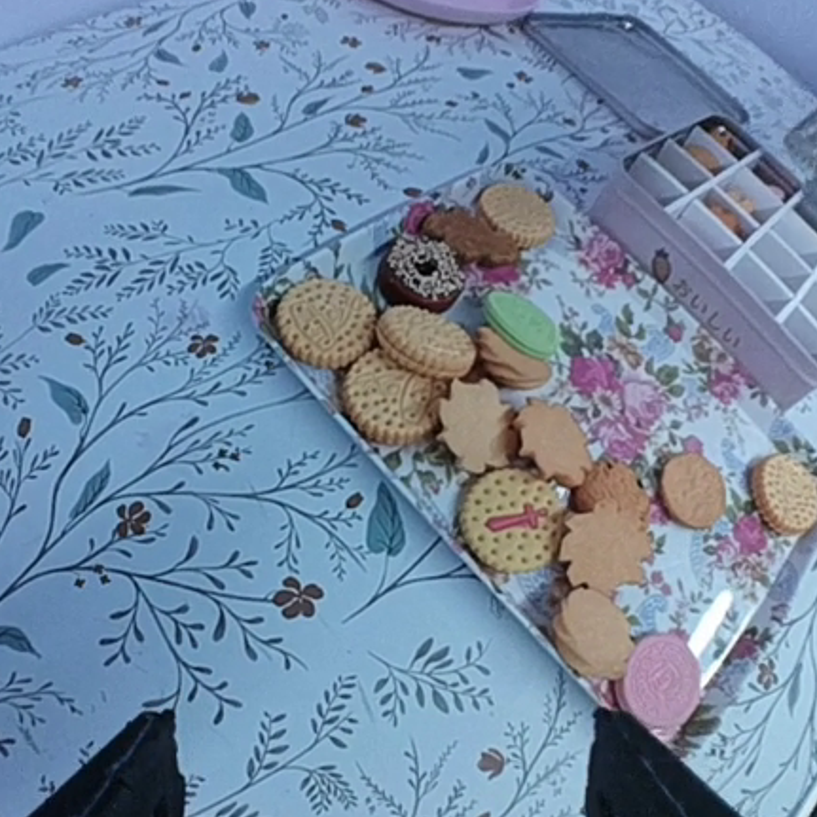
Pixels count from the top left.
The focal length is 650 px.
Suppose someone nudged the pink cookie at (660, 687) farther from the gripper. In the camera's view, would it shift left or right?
Right.
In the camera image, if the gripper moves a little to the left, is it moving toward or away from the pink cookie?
Away from.
